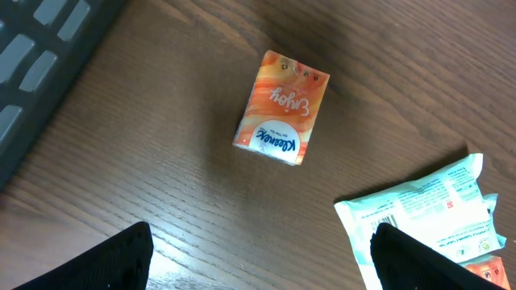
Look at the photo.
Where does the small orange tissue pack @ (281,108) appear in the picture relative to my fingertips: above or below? Above.
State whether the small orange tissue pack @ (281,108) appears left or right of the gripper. Right.
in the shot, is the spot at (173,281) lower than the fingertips Yes.
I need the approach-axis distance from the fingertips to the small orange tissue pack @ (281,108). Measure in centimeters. 11.4 centimeters.
